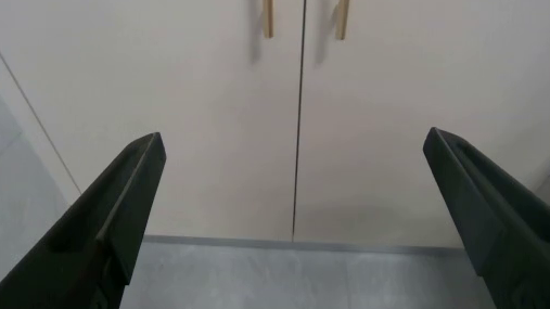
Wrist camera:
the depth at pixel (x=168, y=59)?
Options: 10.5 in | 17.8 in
17.8 in
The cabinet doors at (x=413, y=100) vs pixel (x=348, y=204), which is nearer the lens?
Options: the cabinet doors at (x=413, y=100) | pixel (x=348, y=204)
the cabinet doors at (x=413, y=100)
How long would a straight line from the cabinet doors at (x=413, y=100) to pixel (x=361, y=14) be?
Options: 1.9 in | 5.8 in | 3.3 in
5.8 in
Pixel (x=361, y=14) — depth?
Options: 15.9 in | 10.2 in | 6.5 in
15.9 in
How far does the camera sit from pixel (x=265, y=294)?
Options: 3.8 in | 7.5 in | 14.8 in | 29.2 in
29.2 in
